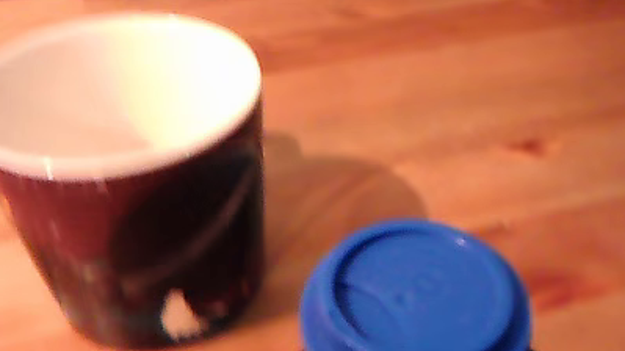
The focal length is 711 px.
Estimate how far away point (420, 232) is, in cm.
11.8
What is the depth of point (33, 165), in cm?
17.5
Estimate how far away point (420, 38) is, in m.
0.40
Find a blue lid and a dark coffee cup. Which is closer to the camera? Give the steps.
Blue lid: at (415, 315), depth ≈ 10.6 cm
Dark coffee cup: at (113, 183), depth ≈ 17.8 cm
Depths: 10.6 < 17.8
Closer to the camera: blue lid
